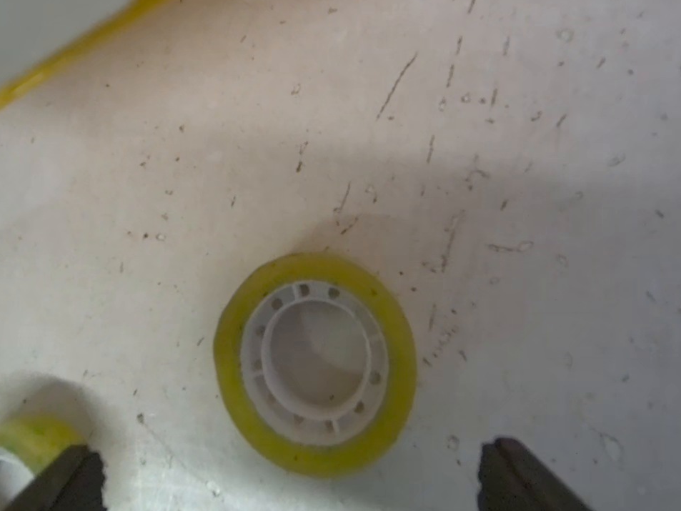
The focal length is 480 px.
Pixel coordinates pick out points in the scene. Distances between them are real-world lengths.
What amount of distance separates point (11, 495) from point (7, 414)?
0.070 feet

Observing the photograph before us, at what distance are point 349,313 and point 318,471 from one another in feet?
0.113

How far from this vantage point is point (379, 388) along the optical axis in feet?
0.396

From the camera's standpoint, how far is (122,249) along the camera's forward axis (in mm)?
140

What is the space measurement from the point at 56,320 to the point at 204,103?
0.253 ft

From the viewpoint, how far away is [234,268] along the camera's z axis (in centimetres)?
13.8

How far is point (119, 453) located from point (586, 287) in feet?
0.440

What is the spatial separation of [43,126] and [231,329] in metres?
0.091

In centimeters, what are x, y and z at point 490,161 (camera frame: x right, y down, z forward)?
(3.9, -2.4, 13.2)

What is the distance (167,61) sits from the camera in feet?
0.456

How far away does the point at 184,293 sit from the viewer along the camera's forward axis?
139 millimetres

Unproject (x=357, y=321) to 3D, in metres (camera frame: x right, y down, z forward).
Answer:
(0.003, 0.016, 0.134)

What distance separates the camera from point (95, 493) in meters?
0.096

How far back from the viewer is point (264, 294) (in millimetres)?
121

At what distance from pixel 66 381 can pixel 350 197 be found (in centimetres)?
10.0

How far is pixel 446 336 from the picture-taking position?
0.133 meters

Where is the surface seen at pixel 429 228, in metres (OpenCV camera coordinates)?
(0.023, -0.008, 0.133)

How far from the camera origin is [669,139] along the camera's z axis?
128 mm
